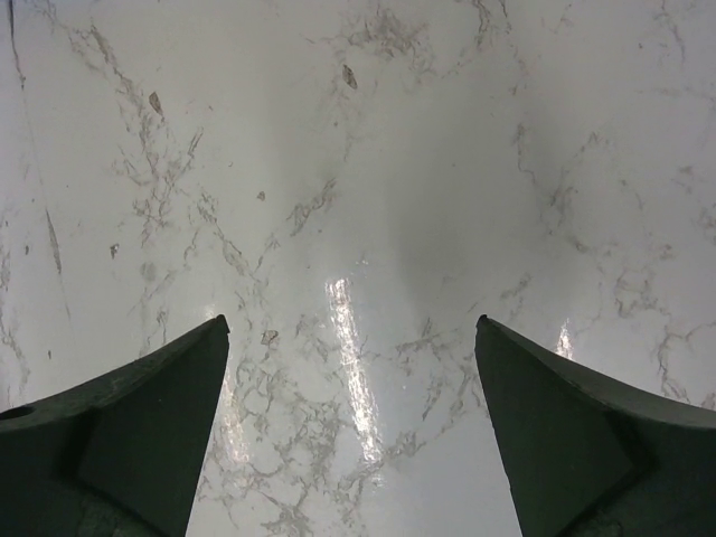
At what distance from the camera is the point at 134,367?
10.1cm

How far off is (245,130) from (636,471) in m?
0.241

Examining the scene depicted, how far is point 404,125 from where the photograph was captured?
8.73 inches

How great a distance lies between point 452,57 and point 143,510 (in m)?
0.216

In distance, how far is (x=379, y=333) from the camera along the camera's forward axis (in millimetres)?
235

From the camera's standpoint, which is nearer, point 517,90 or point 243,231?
point 517,90

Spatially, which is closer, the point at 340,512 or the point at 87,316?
the point at 340,512

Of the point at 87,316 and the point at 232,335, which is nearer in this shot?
the point at 232,335

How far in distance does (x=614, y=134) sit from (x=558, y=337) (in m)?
0.095

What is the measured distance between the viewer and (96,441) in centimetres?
7.5

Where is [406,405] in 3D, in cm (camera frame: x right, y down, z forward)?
(2.7, 7.3, 23.3)

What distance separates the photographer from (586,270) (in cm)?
20.0

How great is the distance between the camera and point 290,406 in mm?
256

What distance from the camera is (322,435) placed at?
9.87 inches

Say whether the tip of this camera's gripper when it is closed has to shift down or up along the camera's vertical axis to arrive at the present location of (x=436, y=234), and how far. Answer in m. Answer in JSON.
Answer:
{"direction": "up", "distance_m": 0.038}

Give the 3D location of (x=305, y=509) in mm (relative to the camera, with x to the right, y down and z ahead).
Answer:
(-30, 143, 258)

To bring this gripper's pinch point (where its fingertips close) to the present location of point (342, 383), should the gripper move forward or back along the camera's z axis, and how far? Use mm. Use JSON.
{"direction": "forward", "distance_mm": 95}

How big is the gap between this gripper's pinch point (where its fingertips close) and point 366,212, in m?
0.097

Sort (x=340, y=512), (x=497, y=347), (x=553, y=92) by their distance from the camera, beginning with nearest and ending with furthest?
(x=497, y=347)
(x=553, y=92)
(x=340, y=512)

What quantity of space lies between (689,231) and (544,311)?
0.225ft

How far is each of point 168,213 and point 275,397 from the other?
133 mm

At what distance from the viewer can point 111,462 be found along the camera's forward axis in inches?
3.11

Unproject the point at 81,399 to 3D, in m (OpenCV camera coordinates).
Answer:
(-0.053, 0.025, 0.083)

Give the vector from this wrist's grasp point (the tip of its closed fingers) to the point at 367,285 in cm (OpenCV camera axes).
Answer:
(0.8, -1.2, 8.6)

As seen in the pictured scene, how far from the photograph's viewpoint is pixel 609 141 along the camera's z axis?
0.193 metres

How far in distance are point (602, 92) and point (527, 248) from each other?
7.6 centimetres

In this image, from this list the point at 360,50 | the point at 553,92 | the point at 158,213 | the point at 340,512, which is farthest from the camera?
the point at 158,213
